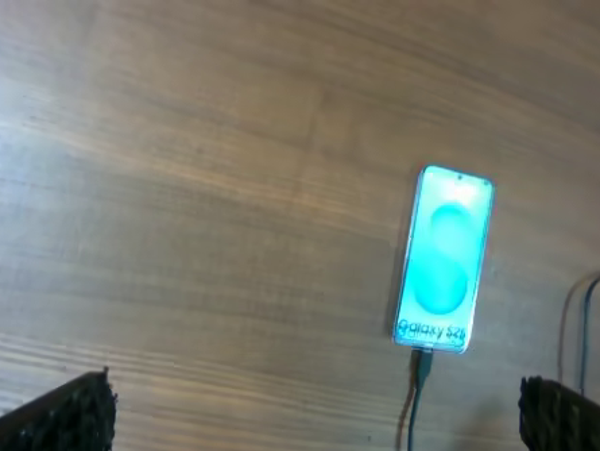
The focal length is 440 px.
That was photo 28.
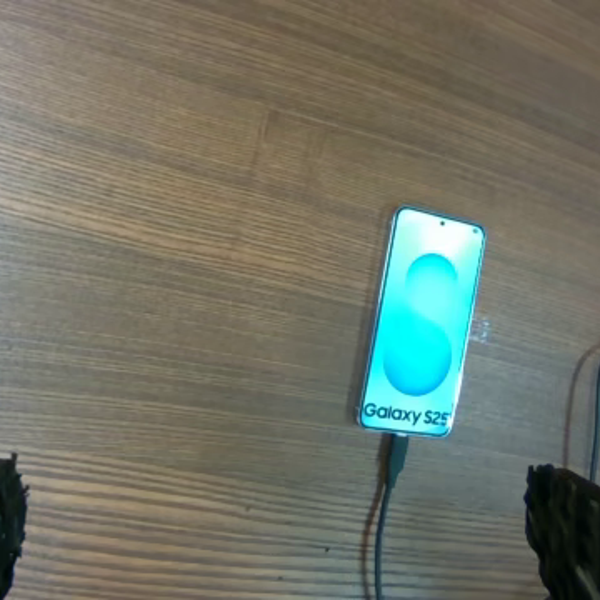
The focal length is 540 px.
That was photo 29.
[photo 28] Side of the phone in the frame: right.
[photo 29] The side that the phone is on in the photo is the right.
